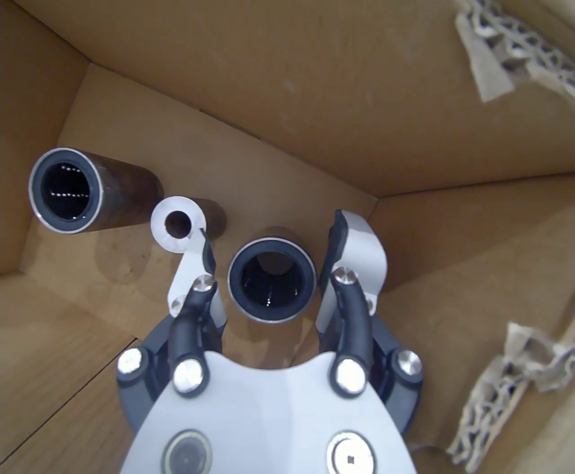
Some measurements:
am i right that pixel <68, 424> is further from camera than pixel <486, 212>
=> yep
am i right that pixel <508, 206> is further from camera than pixel <226, 212>
=> nope
am i right that pixel <396, 214> is further from camera than pixel <241, 38>
=> yep
how about pixel <53, 257>, is it farther than 50 centimetres from the camera
=> nope
